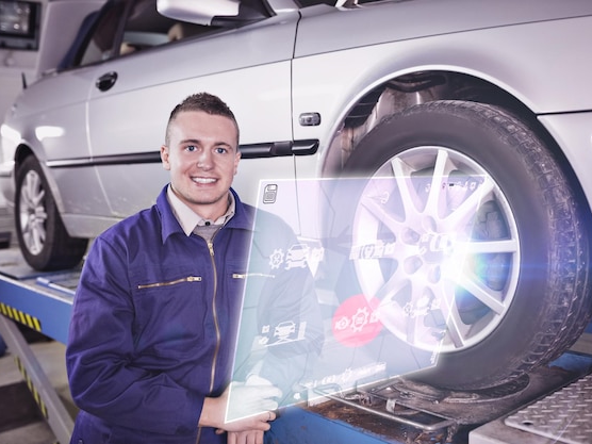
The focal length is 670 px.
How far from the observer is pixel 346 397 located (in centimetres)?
143

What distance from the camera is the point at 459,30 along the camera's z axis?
4.69ft

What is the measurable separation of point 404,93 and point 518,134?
446 millimetres

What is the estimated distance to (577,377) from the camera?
1.56 meters

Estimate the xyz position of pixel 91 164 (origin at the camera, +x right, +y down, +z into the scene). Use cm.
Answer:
(-78, -22, 255)

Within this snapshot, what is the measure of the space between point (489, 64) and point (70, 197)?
1.87 metres

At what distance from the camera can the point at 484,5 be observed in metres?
1.40

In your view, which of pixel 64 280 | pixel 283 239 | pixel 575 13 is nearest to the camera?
pixel 575 13

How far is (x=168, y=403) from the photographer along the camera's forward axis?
1.24 meters

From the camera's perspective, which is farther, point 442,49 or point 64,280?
point 64,280

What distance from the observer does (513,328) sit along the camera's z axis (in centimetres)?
129

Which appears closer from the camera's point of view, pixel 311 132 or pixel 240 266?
pixel 240 266

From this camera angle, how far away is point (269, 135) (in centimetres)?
185

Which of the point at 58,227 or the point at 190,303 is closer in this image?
the point at 190,303

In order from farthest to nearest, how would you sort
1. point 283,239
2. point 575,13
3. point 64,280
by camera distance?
point 64,280
point 283,239
point 575,13

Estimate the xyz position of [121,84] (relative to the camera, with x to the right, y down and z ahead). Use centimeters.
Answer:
(-62, -49, 238)

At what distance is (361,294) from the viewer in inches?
63.8

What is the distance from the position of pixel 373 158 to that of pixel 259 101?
450 mm

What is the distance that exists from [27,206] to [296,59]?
1800mm

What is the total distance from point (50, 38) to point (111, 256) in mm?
2134

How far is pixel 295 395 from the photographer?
55.8 inches

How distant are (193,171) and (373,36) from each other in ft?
1.91

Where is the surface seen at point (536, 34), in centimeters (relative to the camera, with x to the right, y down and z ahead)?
(47, -37, 131)
